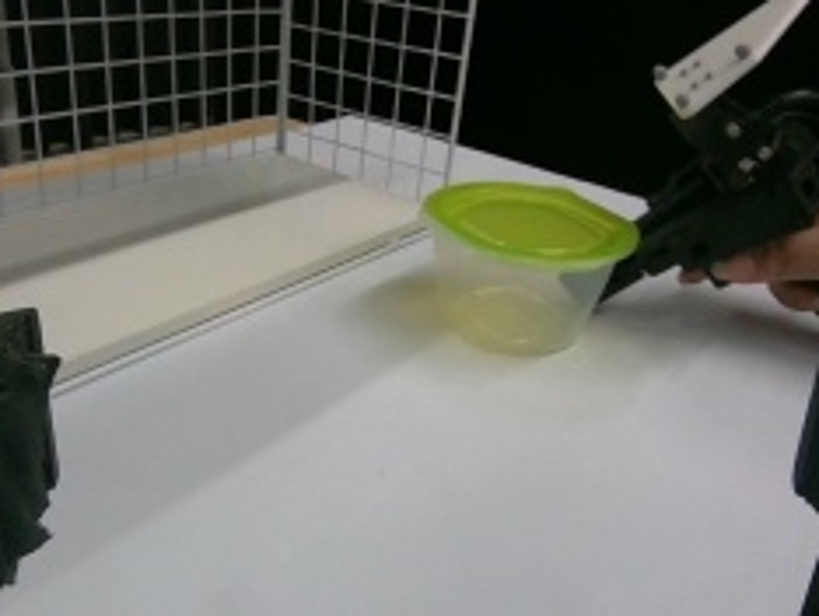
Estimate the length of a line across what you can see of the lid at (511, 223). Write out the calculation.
Real size ~ 11.3 cm
Opposite edges: (423, 215), (636, 235)
Size in the image = sqrt((636 - 423)**2 + (235 - 215)**2) = 214 px
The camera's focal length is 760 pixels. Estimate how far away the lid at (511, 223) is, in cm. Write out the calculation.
Depth = focal length * real size / size in the image = 760 * 11.3 / 214 = 40.1 cm
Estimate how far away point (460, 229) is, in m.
0.374
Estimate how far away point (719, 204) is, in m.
0.377
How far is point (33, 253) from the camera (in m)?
0.401
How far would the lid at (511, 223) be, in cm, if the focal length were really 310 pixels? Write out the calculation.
Depth = focal length * real size / size in the image = 310 * 11.3 / 214 = 16.4 cm
